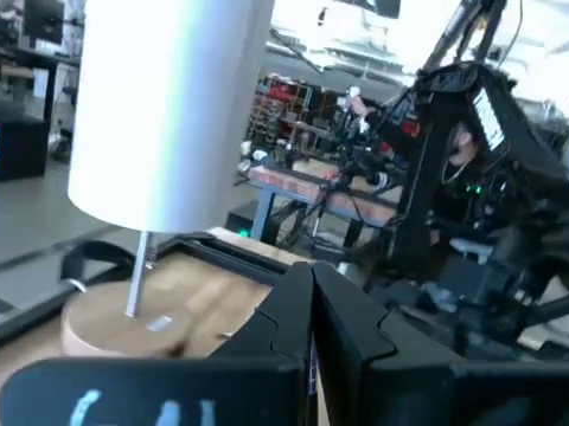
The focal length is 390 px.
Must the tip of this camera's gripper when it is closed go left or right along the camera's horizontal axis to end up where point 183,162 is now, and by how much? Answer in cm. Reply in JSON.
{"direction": "left", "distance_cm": 10.0}

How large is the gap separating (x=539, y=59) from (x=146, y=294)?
468.6 cm

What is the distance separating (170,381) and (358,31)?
4.33m

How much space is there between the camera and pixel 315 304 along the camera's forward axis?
0.278 feet

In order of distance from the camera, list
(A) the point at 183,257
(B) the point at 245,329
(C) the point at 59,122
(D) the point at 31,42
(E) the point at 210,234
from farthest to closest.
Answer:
(C) the point at 59,122, (D) the point at 31,42, (E) the point at 210,234, (A) the point at 183,257, (B) the point at 245,329

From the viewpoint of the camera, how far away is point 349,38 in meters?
3.90

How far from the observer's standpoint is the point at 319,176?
6.452 ft

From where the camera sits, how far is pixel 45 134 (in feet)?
10.89

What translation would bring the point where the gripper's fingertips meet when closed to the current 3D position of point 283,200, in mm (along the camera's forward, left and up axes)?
(1925, 13, 86)

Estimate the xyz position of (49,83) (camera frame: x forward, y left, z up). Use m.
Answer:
(3.122, 1.934, 1.066)

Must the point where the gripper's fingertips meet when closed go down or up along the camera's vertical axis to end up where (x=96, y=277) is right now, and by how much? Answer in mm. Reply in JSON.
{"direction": "down", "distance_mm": 71}

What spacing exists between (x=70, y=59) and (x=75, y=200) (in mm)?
3151

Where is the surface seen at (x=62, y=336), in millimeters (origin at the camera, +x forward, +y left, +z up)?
(401, 236, -132)

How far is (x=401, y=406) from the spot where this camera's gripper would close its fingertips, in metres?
0.06

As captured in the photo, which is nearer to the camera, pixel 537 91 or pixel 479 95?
pixel 479 95

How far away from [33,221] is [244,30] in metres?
2.86

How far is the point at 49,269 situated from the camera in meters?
2.15

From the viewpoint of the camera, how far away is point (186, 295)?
59.0cm

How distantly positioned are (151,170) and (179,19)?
4.92 inches

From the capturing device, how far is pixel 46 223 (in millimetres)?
2674

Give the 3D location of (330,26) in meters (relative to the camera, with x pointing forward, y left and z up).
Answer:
(3.896, -0.461, 1.890)

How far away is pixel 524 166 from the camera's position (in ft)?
1.30

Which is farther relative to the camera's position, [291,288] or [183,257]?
[183,257]

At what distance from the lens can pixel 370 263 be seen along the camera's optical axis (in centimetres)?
61.6

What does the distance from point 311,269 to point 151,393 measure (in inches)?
2.71

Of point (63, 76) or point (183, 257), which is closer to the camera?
point (183, 257)

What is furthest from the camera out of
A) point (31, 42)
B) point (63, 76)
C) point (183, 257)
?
point (63, 76)
